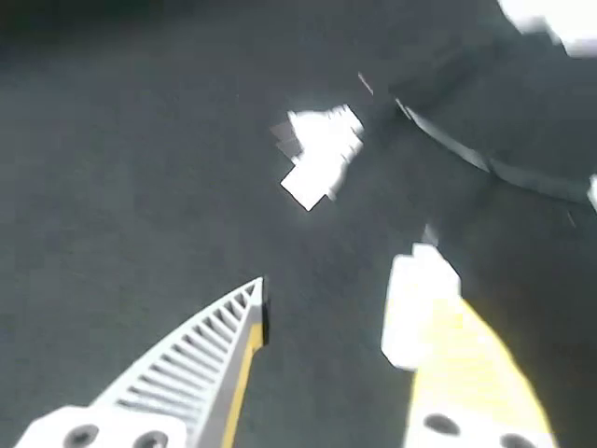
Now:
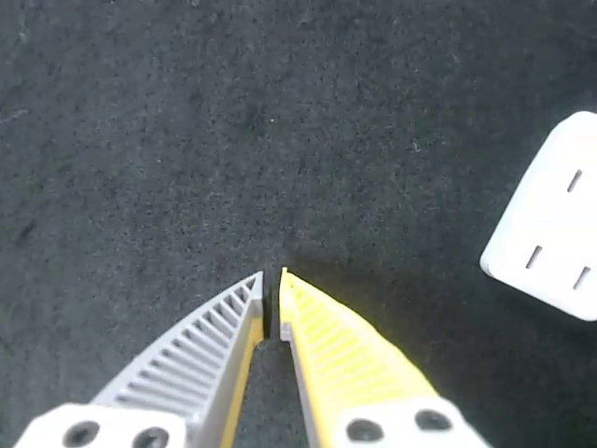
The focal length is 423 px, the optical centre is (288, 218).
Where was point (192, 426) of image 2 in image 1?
on the gripper
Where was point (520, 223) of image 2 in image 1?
[389, 319]
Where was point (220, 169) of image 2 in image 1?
hidden
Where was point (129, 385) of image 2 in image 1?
on the gripper
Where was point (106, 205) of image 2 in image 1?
hidden
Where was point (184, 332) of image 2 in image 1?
on the gripper
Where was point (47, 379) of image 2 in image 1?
out of view
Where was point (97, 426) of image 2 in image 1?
on the gripper
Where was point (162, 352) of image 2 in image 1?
on the gripper
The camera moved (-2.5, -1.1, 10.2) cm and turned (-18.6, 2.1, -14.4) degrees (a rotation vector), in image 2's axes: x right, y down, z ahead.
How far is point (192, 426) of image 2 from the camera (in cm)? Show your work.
In image 1: it moves with the camera, so can't triangulate
Estimated depth ≈ 7.3 cm
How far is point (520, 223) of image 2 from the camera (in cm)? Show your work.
In image 1: (389, 319)
Lens distortion: small
With the camera's turn undone = (389, 319) rotated by (18.6, -2.1, 14.4) degrees = (360, 200)
Shift in x = 360 - 520 = -160 px
Pixels from centre = 360 - 288 = 72 px
Depth = (focal length · move right - pixels from centre · move ahead) / shift = (423 · (-2.5) - 72 · 10.2) / (-160) = (-1057.5 - 734.4) / (-160) = -1791.9 / (-160) = 11.2 cm
